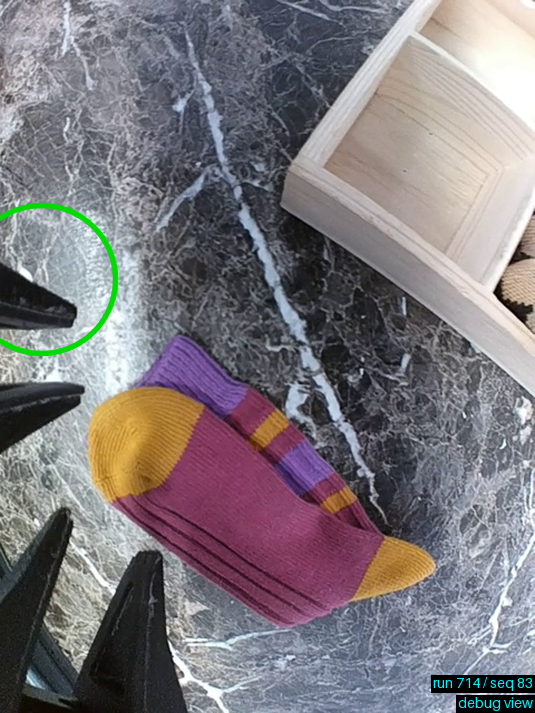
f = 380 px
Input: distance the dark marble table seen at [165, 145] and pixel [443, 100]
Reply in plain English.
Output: Estimated: 12.8 cm.
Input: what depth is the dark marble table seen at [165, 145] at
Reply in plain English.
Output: Roughly 15.9 cm.
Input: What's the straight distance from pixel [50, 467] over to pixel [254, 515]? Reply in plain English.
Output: approx 11.4 cm
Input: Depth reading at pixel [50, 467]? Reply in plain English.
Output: About 17.9 cm.
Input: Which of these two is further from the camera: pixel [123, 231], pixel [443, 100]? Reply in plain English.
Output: Looks like pixel [123, 231].
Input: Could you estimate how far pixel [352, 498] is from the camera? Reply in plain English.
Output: 17.7 cm.
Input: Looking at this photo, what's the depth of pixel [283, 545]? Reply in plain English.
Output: Estimated at 16.5 cm.
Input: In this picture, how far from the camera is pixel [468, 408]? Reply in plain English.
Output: About 17.7 cm from the camera.
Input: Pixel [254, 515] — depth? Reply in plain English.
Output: Looks like 16.3 cm.
